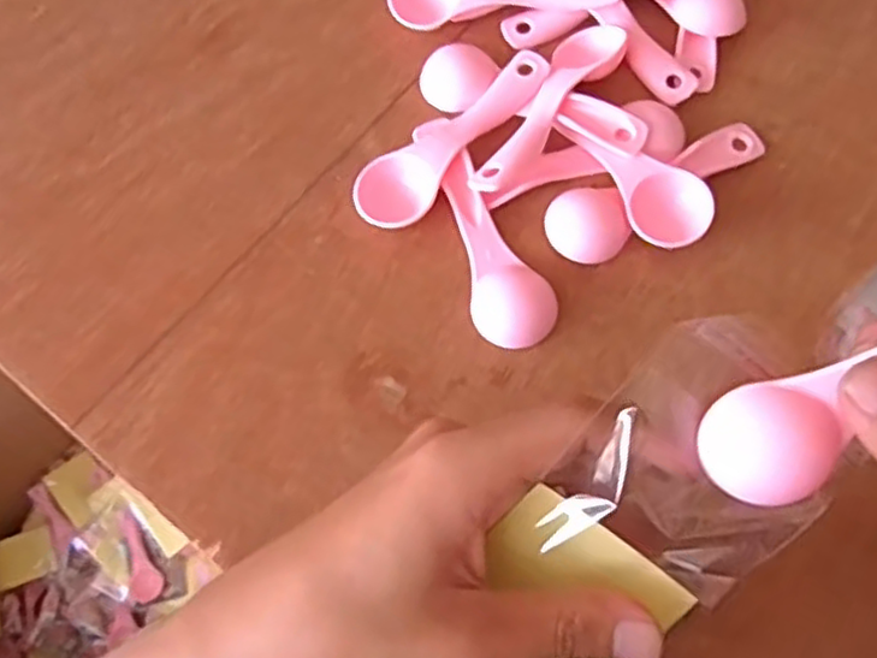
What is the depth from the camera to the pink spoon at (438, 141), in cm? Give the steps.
Edge pixels: (357, 214), (549, 72)
Actual size parallel to the image plane ≈ 11.0 cm
Size in pixels = √((549 - 357)² + (214 - 72)²) = 239 px
Focal length ≈ 810 px
Depth = focal length × actual size / size in pixels = 810 × 11.0 / 239 = 37.3 cm
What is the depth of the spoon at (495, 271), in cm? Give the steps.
Edge pixels: (442, 178), (542, 342)
Actual size parallel to the image plane ≈ 8.4 cm
Size in pixels = √((542 - 442)² + (342 - 178)²) = 192 px
Depth = focal length × actual size / size in pixels = 810 × 8.4 / 192 = 35.4 cm
